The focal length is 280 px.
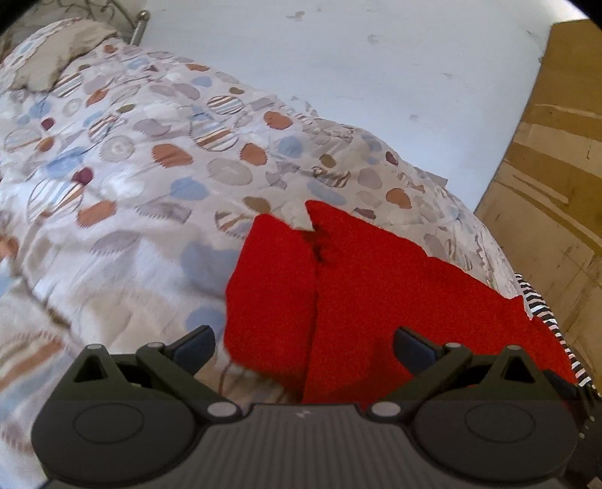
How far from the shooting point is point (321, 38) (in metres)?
1.068

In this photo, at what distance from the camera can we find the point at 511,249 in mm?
1053

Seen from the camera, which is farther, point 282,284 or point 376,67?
point 376,67

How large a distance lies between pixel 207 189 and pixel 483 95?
5.182 feet

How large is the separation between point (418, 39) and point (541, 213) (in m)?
1.047

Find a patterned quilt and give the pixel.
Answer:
(150, 158)

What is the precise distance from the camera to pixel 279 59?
114.1cm

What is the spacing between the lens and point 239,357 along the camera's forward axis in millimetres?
165

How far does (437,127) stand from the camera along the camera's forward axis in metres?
1.239

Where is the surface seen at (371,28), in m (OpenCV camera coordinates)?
(0.334, -1.180, 1.010)

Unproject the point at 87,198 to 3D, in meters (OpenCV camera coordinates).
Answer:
(-0.239, -0.071, 0.233)

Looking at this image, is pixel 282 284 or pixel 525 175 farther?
pixel 525 175

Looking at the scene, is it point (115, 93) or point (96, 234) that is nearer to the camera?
point (96, 234)

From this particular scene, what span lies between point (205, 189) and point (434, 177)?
1163 mm

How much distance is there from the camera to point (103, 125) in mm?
311

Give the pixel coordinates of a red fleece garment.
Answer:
(357, 286)

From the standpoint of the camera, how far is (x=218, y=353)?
6.90 inches

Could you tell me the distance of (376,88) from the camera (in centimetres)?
118.3

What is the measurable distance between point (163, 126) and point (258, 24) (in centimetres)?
123.1
